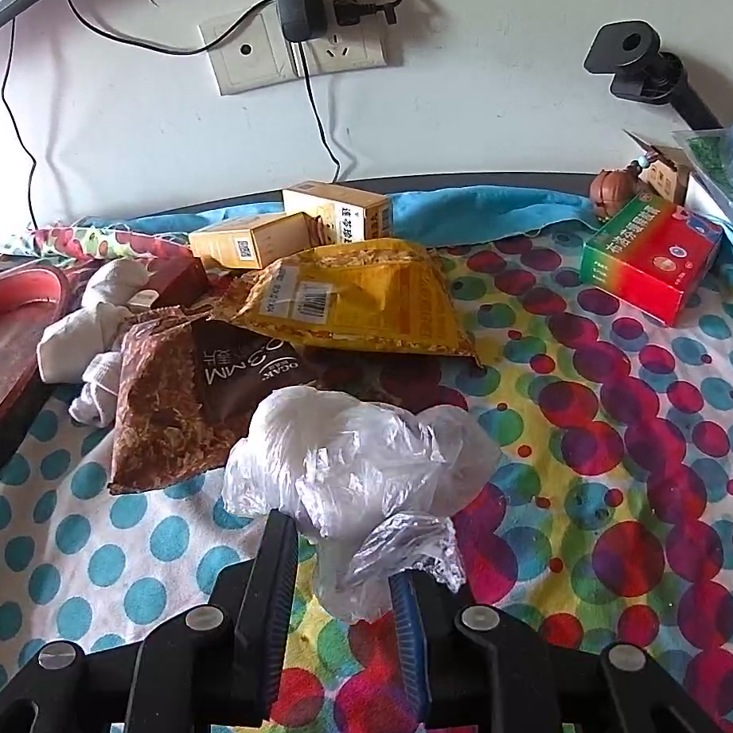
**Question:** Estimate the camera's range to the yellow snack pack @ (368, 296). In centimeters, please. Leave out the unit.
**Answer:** 25.9

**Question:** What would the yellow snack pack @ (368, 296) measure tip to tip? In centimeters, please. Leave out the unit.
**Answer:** 12.4

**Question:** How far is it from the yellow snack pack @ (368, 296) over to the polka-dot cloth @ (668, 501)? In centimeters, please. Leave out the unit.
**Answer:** 18.5

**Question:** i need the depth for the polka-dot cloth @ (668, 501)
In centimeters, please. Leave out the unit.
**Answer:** 18.4

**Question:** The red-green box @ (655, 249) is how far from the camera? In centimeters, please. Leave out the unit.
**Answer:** 25.5

